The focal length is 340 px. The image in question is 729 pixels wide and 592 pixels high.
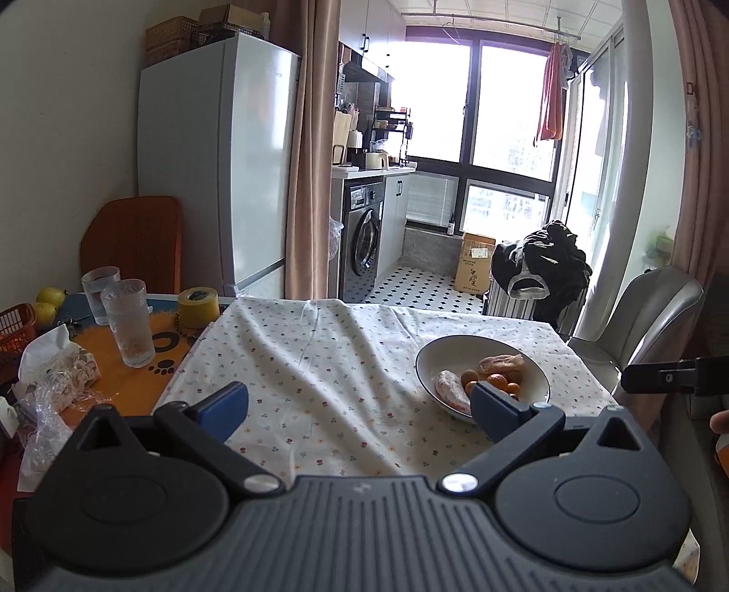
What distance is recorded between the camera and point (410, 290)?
2.625m

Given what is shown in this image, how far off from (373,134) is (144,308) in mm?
2785

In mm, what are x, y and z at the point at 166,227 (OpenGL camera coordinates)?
(-658, 259, -993)

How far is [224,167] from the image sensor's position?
36.97 inches

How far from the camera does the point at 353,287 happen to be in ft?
6.930

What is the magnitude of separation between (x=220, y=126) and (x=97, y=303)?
0.673m

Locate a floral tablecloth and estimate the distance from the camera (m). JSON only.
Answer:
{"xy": [310, 364], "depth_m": 0.507}

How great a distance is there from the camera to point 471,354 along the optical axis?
1.725ft

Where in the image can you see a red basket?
(16, 326)

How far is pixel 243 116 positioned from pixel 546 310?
4.466 feet

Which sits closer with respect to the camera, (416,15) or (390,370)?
(390,370)

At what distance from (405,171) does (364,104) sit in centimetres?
82.2

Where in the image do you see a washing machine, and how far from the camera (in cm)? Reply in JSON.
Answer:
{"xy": [362, 235], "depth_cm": 202.4}

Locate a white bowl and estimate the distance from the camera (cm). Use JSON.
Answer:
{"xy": [428, 360], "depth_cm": 49.2}

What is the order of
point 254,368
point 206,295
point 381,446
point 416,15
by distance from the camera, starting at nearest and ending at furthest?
point 381,446
point 254,368
point 206,295
point 416,15

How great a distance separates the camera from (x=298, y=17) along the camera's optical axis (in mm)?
1004

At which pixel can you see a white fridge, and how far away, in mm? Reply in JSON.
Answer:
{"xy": [219, 160], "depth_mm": 932}

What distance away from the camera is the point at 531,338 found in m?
0.628

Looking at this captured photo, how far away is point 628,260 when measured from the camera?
1081mm

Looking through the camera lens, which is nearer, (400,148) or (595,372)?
(595,372)

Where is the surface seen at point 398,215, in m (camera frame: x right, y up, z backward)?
(0.315, 0.729, -2.722)

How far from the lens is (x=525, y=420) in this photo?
0.091 metres
